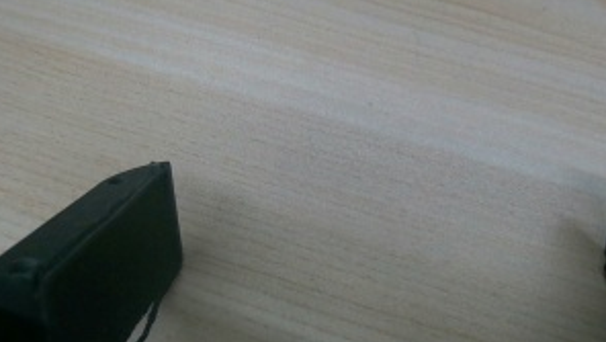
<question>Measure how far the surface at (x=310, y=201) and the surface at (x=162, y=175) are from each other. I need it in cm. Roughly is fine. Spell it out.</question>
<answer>four centimetres</answer>
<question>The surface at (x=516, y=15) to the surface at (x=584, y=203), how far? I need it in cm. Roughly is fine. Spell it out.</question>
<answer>six centimetres</answer>
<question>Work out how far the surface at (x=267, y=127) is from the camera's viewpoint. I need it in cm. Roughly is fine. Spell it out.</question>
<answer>eleven centimetres</answer>
